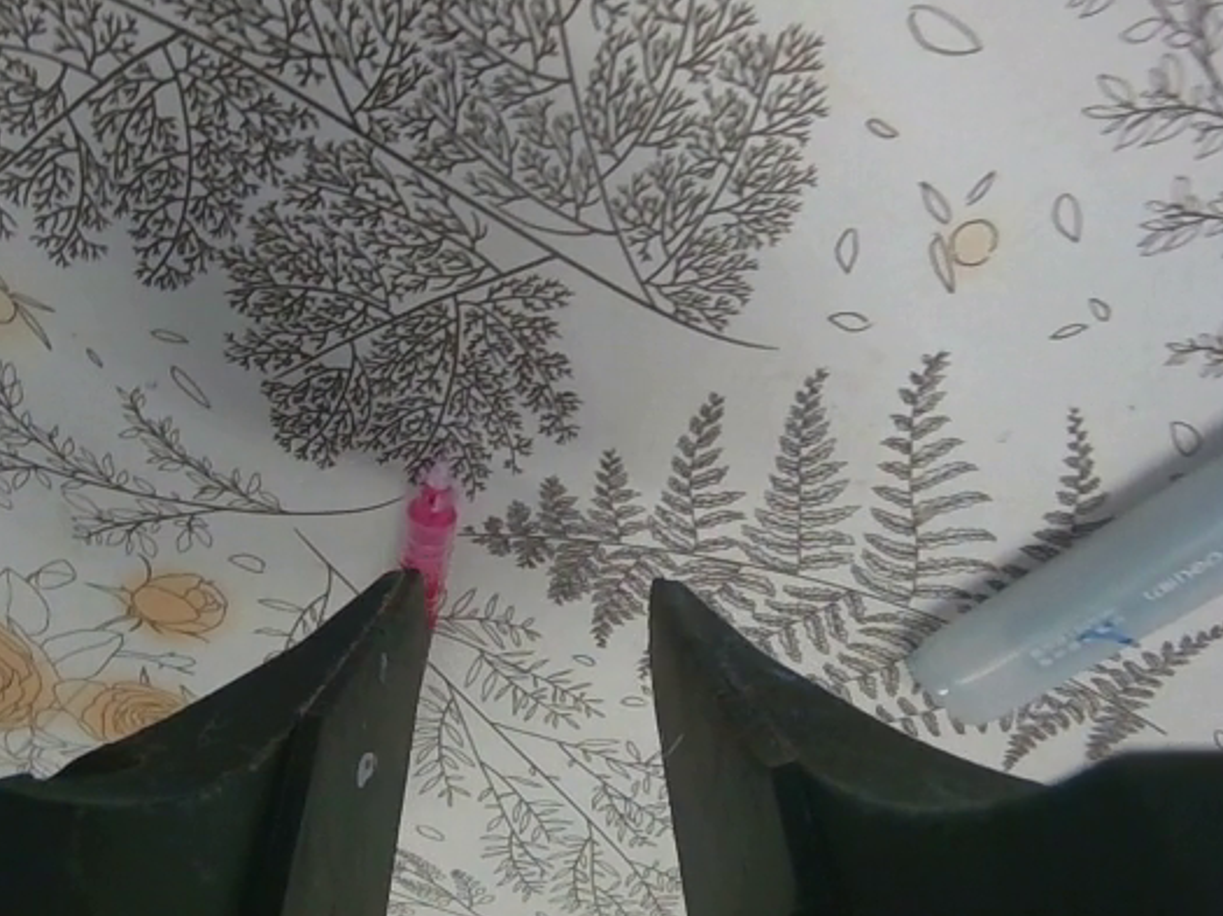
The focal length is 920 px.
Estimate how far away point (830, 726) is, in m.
0.086
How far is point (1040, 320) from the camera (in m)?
0.149
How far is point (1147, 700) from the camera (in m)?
0.198
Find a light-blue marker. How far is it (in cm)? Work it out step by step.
Position in the image: (1119, 597)
Edge pixels: (1101, 527), (1160, 625)
Apparent size = sqrt((1160 - 1101)^2 + (625 - 527)^2) = 114 px
Physical size: about 2.1 cm
Distance = focal length * physical size / apparent size = 920 * 2.1 / 114 = 16.9 cm
